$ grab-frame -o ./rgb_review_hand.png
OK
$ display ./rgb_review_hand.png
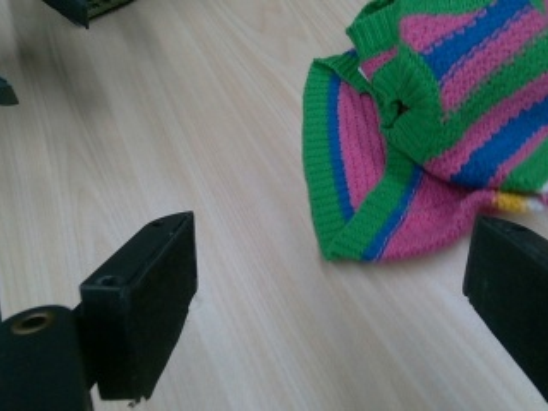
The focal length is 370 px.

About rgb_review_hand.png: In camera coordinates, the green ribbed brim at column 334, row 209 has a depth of 8.4 in.
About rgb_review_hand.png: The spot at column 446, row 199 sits 7.7 in from the camera.
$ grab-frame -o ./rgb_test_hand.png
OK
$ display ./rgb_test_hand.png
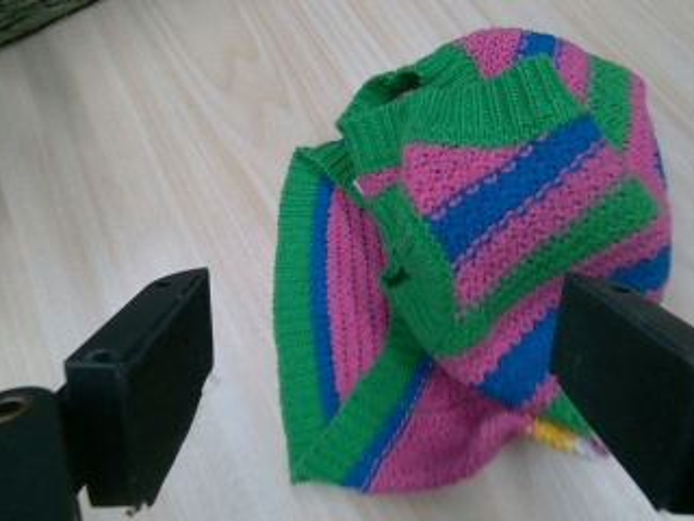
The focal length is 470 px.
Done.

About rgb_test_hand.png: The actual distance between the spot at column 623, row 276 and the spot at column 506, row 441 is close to 2.7 in.
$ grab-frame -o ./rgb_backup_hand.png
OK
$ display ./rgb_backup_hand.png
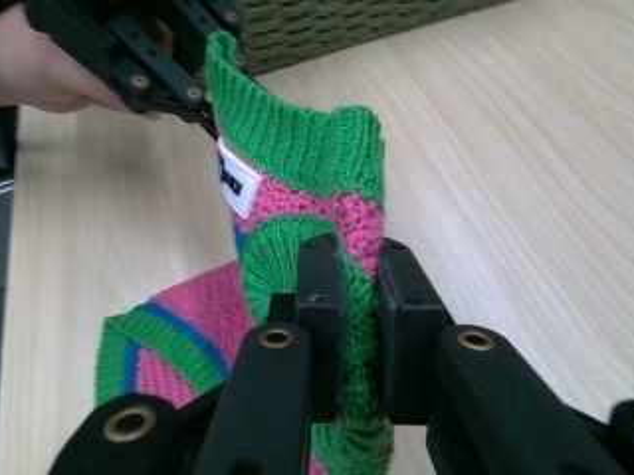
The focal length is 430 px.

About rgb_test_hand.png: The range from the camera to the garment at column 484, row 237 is 5.5 in.
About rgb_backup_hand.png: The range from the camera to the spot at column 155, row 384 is 8.6 in.
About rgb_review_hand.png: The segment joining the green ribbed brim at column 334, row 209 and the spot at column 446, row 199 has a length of 2.4 in.
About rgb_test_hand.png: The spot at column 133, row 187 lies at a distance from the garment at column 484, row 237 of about 7.1 in.
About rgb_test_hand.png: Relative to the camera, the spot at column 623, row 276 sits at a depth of 6.1 in.
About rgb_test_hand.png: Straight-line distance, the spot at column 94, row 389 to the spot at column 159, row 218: 7.1 in.
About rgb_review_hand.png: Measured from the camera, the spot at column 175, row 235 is 3.3 in away.
